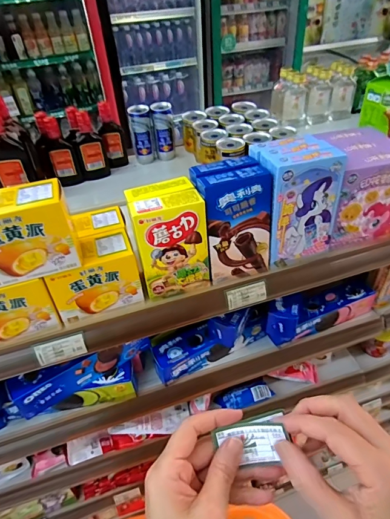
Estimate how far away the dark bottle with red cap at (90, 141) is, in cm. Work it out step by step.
Opposite edges: (78, 110), (99, 179)
True span ≈ 16.9 cm
Span in pixels = √((99 - 78)² + (179 - 110)²) = 72 px
Focal length ≈ 350 px
Distance = focal length · true span / span in pixels = 350 · 16.9 / 72 = 82.2 cm
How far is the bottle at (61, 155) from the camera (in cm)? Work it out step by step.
Opposite edges: (48, 115), (72, 185)
True span ≈ 16.9 cm
Span in pixels = √((72 - 48)² + (185 - 115)²) = 74 px
Distance = focal length · true span / span in pixels = 350 · 16.9 / 74 = 79.9 cm
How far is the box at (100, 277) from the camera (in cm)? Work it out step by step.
Opposite edges: (47, 288), (136, 260)
True span ≈ 12.1 cm
Span in pixels = √((136 - 47)² + (288 - 260)²) = 93 px
Distance = focal length · true span / span in pixels = 350 · 12.1 / 93 = 45.5 cm
